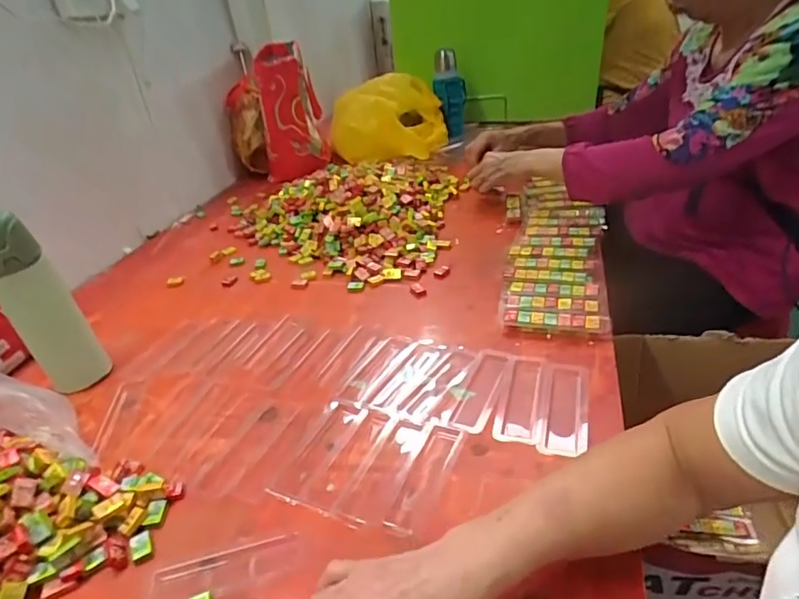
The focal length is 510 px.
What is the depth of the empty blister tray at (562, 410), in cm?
55.1
